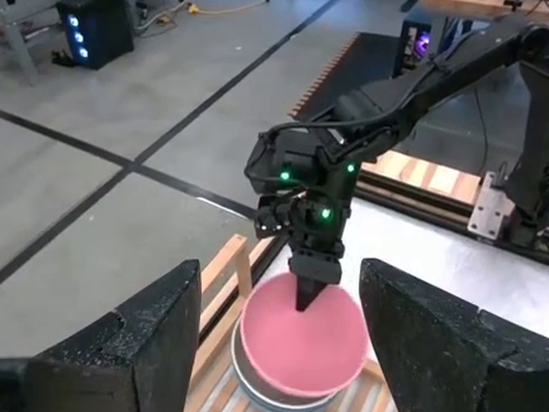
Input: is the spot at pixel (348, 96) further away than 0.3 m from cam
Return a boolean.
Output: True
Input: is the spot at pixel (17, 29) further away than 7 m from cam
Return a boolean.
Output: False
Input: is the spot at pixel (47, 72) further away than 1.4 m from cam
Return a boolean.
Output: True
